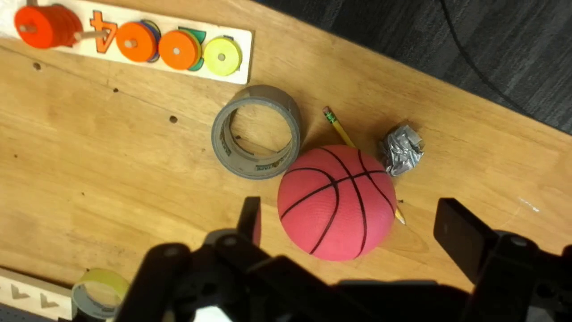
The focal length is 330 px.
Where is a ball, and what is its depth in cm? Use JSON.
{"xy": [338, 205], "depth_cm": 28.1}
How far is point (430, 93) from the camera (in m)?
0.340
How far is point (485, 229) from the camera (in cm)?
12.8
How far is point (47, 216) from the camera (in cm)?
46.1
